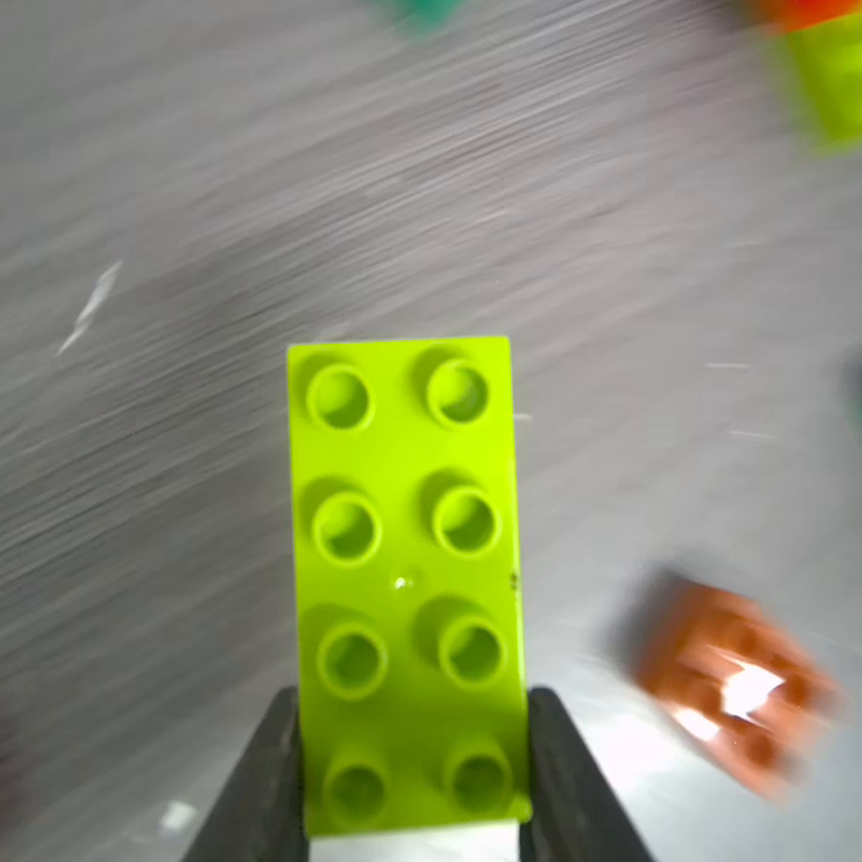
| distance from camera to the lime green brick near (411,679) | 7.8 centimeters |
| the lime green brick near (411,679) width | 3.0 centimeters |
